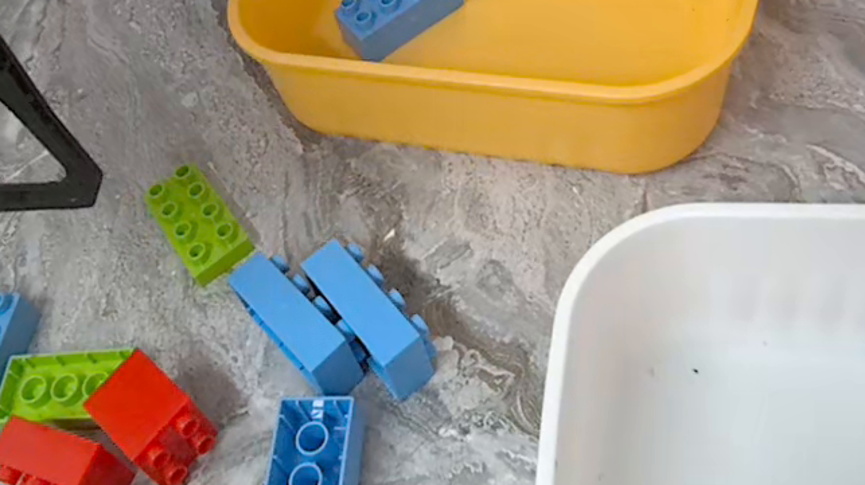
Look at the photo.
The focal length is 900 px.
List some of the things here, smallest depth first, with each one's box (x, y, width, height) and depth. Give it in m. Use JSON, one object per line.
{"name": "blue toy brick", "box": [301, 242, 134, 157], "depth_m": 0.356}
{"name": "blue toy brick", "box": [229, 254, 134, 141], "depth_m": 0.381}
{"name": "green toy brick", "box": [145, 165, 109, 123], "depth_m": 0.447}

